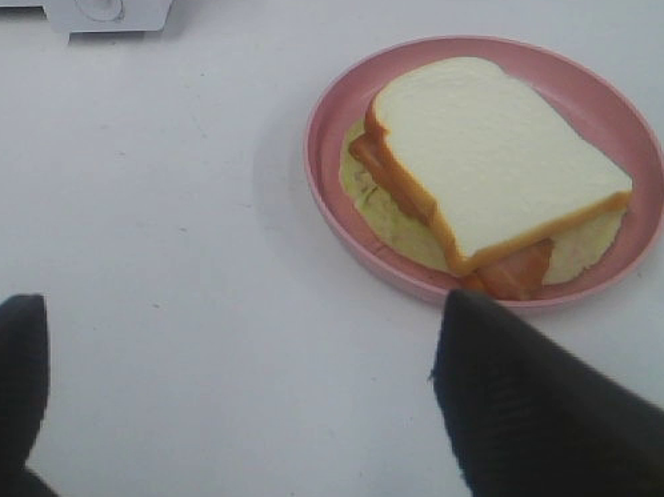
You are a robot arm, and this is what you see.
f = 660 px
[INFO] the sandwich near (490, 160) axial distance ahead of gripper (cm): 25
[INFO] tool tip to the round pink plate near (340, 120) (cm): 34
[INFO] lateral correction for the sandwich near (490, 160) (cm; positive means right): 14
